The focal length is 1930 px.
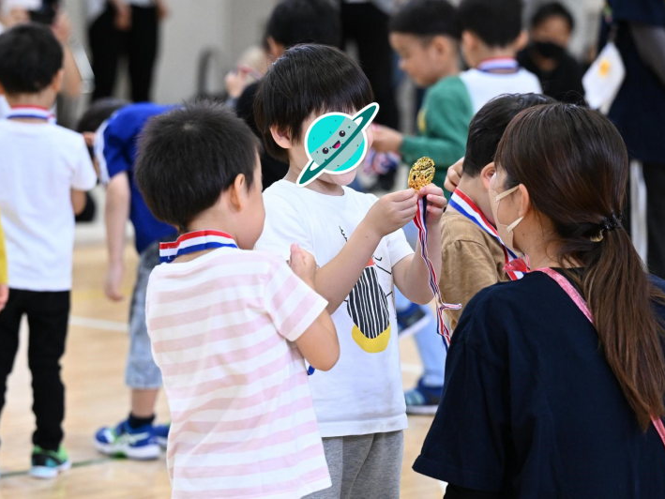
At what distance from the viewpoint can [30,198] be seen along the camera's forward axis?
583 centimetres

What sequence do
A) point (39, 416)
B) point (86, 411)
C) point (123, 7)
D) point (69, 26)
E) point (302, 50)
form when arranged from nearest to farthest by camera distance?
point (302, 50) → point (39, 416) → point (86, 411) → point (69, 26) → point (123, 7)

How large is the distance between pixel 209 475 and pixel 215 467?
0.05 feet

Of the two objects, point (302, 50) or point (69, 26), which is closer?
point (302, 50)

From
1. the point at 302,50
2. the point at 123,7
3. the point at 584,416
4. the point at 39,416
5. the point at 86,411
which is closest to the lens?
the point at 584,416

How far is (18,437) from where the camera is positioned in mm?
6604

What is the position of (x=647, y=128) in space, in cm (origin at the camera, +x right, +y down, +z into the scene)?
(124, -48, 760)

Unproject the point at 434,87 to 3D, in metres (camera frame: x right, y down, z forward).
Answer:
(0.36, -0.57, 6.75)

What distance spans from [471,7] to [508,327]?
181 inches

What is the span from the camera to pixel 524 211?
2.83 metres

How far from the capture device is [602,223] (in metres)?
2.77

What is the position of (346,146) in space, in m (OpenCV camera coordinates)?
(0.02, -0.17, 3.21)

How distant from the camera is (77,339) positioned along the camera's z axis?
30.7 ft

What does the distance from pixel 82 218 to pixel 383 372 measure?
38.7 feet

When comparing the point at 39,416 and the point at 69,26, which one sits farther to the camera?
the point at 69,26

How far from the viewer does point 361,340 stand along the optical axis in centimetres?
343

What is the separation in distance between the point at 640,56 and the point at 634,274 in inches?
198

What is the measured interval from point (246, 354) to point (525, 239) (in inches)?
17.9

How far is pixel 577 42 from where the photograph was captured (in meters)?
22.3

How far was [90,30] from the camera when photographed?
16.2m

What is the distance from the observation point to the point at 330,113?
3276mm

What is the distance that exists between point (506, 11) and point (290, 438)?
433 cm

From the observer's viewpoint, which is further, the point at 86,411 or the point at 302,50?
the point at 86,411
